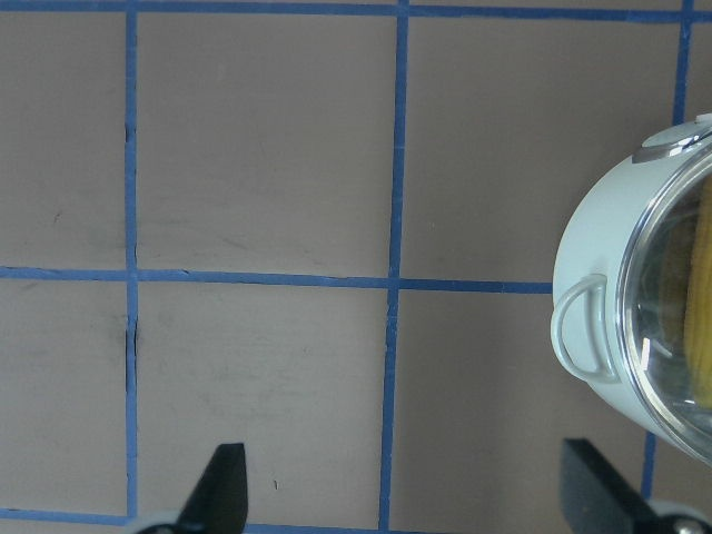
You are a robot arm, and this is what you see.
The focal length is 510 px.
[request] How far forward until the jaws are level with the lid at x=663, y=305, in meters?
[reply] 0.249 m.
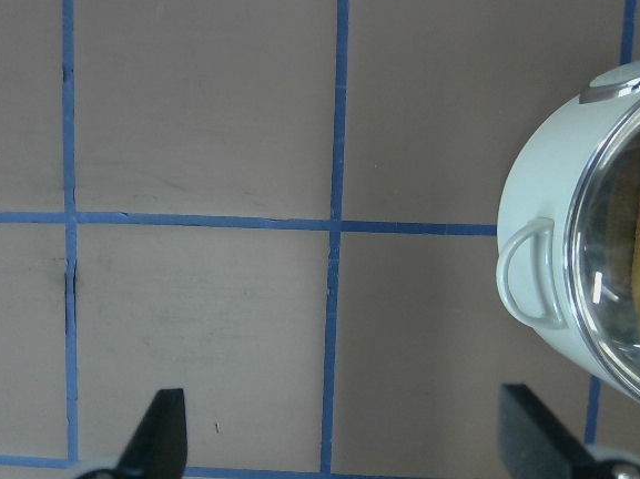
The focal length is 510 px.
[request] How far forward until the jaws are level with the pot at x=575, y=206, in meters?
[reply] 0.157 m.
